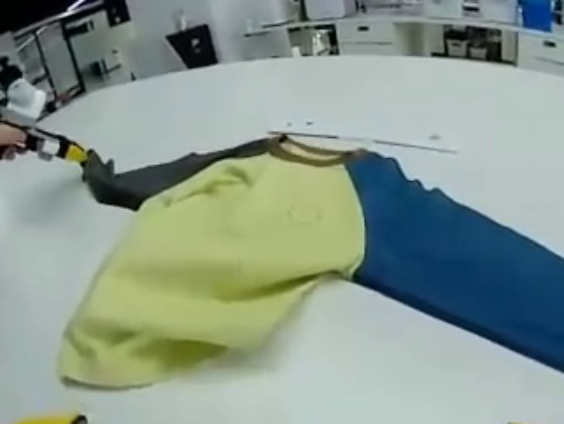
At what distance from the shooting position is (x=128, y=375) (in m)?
0.231

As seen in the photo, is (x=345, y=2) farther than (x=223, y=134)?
Yes

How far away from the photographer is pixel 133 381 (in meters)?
0.230

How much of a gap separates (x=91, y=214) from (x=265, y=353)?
1.197 ft

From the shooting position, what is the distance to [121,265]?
275mm

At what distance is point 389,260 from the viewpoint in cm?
28.7

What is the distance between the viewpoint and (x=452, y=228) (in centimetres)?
30.5

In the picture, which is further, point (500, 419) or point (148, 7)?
point (148, 7)

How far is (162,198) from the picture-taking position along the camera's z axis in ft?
1.444

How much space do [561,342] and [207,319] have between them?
0.250 metres

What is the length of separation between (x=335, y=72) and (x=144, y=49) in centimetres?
279.7

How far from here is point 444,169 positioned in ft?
1.314

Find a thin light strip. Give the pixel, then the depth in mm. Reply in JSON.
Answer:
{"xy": [363, 142], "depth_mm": 494}

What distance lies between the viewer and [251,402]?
0.208 m

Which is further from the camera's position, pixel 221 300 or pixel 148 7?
pixel 148 7

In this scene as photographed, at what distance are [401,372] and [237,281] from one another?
0.448 ft

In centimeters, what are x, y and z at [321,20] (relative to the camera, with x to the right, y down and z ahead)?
(26.3, -132.4, 228.1)

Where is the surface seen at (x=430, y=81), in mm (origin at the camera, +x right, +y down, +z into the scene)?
(316, -289, 721)
